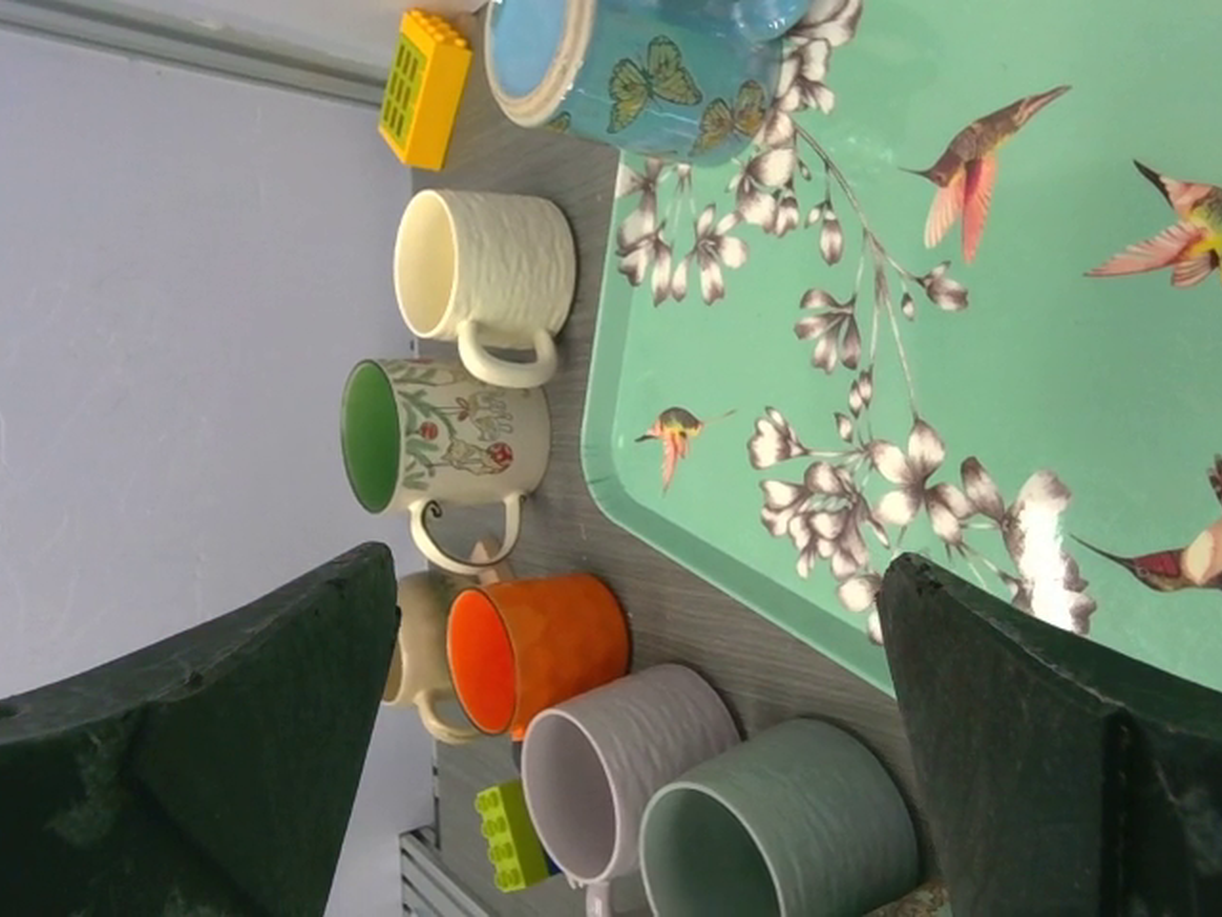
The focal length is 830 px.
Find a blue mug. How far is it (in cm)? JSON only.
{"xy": [642, 75], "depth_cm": 34.8}
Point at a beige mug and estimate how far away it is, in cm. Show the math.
Location: (417, 677)
Edges: (410, 576), (433, 737)
Span in the image = √((433 - 410)² + (737 - 576)²) = 163 px
Real span ≈ 11.4 cm
Distance from the camera = focal length × real span / span in the image = 830 × 11.4 / 163 = 58.0 cm
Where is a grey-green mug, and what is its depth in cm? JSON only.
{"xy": [778, 831], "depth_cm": 32.8}
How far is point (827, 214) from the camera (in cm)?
37.5
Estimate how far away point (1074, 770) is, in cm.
8.1
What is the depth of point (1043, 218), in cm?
30.1
